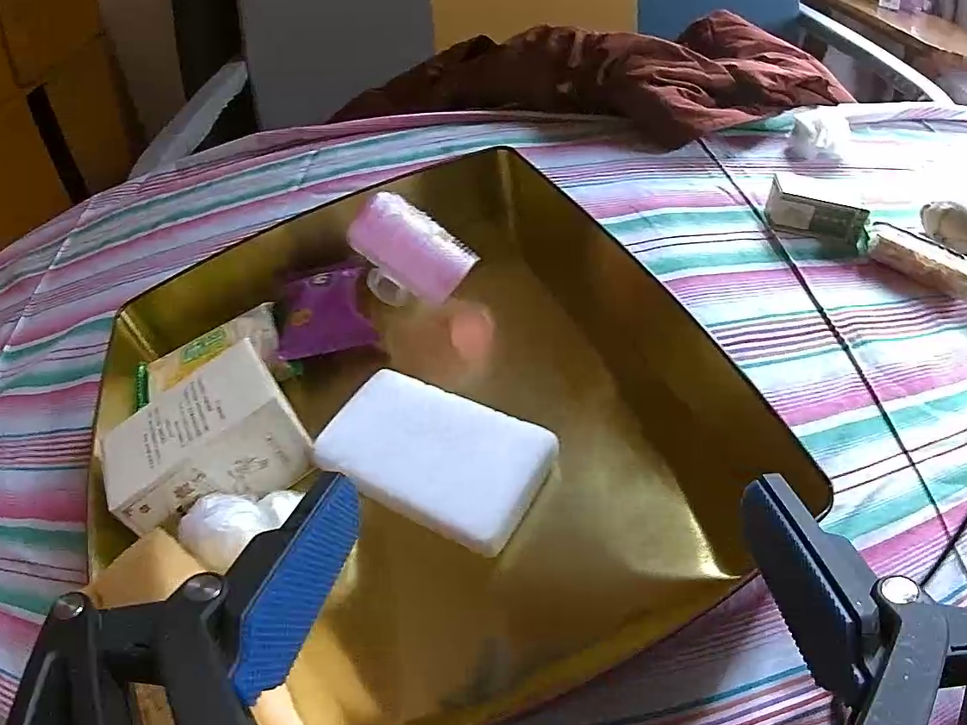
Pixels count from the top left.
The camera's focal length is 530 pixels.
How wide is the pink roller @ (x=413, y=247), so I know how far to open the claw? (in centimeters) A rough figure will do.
4 cm

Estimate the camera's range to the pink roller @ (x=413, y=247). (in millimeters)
263 mm

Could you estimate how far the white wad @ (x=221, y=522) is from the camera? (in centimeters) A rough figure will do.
17 cm

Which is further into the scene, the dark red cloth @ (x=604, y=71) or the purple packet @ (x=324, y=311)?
the dark red cloth

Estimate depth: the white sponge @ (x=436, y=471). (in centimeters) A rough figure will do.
20 cm

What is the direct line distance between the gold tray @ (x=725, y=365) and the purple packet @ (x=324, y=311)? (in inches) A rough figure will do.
8 in

